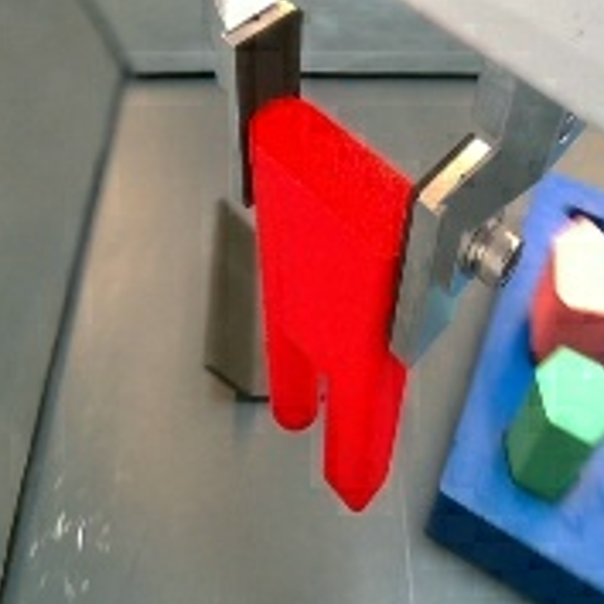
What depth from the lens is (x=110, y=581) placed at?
319mm

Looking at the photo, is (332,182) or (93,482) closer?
(332,182)

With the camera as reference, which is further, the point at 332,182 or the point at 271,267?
the point at 271,267

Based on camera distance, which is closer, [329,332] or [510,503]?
[329,332]

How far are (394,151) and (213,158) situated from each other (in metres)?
0.168

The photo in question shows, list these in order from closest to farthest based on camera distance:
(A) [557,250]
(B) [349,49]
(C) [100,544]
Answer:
(A) [557,250] < (C) [100,544] < (B) [349,49]

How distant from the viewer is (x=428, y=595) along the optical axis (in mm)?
313

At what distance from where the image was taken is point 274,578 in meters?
0.319

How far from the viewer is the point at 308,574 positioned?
32.0 centimetres

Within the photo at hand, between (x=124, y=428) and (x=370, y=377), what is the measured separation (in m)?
0.266

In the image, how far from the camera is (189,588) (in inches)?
12.46

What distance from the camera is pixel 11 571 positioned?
32.2 cm

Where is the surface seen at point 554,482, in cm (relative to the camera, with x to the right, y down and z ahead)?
(13.4, 7.2, 27.8)

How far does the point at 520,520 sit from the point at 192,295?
0.876ft

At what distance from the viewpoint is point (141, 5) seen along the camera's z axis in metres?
0.574

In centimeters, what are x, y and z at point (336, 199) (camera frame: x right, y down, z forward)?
(0.8, -1.8, 13.2)

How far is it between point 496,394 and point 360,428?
183 mm

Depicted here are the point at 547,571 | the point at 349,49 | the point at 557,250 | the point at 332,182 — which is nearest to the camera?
the point at 332,182

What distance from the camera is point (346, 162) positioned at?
13.8cm

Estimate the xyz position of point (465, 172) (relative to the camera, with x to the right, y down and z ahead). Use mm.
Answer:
(32, -19, 106)

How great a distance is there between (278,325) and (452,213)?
0.085 metres

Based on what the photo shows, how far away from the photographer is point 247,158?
0.154 m

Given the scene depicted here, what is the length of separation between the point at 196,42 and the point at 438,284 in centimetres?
50.4
